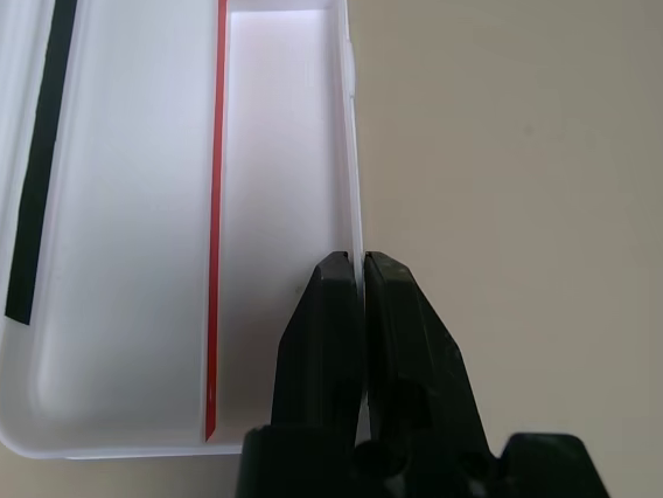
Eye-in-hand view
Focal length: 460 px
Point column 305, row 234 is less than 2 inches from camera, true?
No.
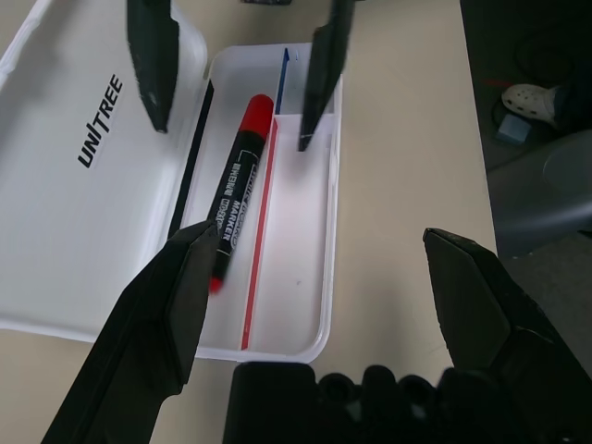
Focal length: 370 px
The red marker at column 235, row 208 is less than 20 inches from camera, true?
Yes.
